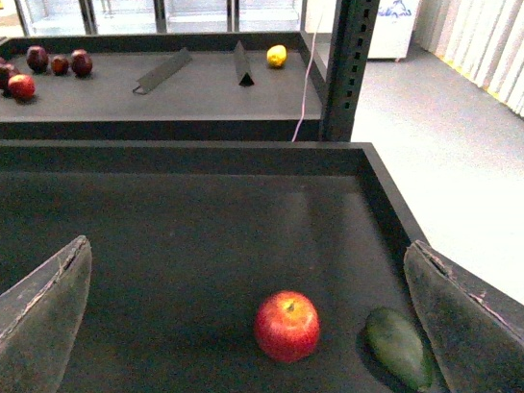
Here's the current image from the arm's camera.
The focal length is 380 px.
1. How deep is the green fruit relative to the fingertips, in the gripper's pointing direction? [meters] Format: JSON
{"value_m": 0.207}
2. I need the approach-axis distance from the fingertips to the red apple. [meters] Format: JSON
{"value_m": 0.227}
3. The green fruit relative to the end effector axis, up/down, as seen from the wrist camera? [meters] Format: JSON Positive means up.
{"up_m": -0.342}
4. The red apple — how much sideways and how much up or down to line up? [meters] Format: JSON Positive means right and up.
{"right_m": 0.075, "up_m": -0.327}
5. Looking at the gripper, is the green fruit off to its left or its right? Format: JSON
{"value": "right"}
